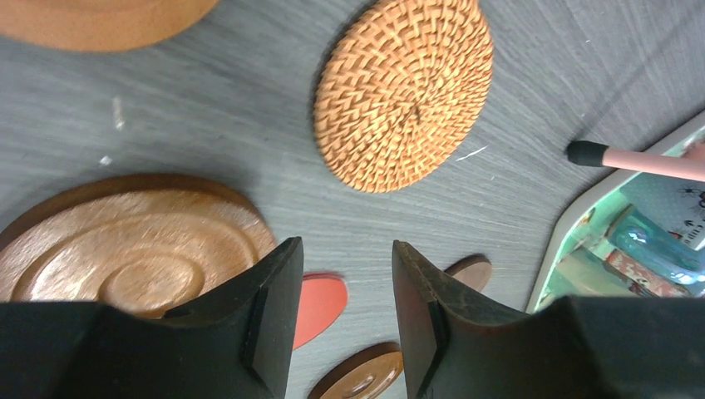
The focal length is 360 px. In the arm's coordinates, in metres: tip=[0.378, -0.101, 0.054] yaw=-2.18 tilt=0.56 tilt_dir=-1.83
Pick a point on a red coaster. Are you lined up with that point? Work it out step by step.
Red coaster: at (324, 291)
Where the gripper would land: (305, 194)
Gap right in the picture ≈ 0.007 m
Gap up in the picture ≈ -0.082 m
Picture right, in the arm's axes = (cos(yaw), sin(yaw)) = (cos(-2.18), sin(-2.18)) = (-0.572, -0.820)
Picture up, in the arm's axes = (-sin(yaw), cos(yaw)) = (0.820, -0.572)
Move = gap right × picture right + gap up × picture up = 0.007 × (-0.572, -0.820) + (-0.082) × (0.820, -0.572) = (-0.071, 0.041) m
Goal = tip + move = (0.378, -0.101) + (-0.071, 0.041) = (0.307, -0.060) m
Distance to move = √((-0.071)² + 0.041²) = 0.082 m
Lined up (within 0.02 m)? 0.082 ≥ 0.02, so no
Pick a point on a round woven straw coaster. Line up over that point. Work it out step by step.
Round woven straw coaster: at (405, 85)
Where the gripper would land: (305, 194)
Gap right in the picture ≈ 0.048 m
Gap up in the picture ≈ 0.049 m
Picture right, in the arm's axes = (cos(yaw), sin(yaw)) = (cos(-2.18), sin(-2.18)) = (-0.572, -0.820)
Picture up, in the arm's axes = (-sin(yaw), cos(yaw)) = (0.820, -0.572)
Move = gap right × picture right + gap up × picture up = 0.048 × (-0.572, -0.820) + 0.049 × (0.820, -0.572) = (0.013, -0.067) m
Goal = tip + move = (0.378, -0.101) + (0.013, -0.067) = (0.391, -0.168) m
Distance to move = √(0.013² + (-0.067)²) = 0.068 m
Lined up already (within 0.02 m)? 0.068 ≥ 0.02, so no
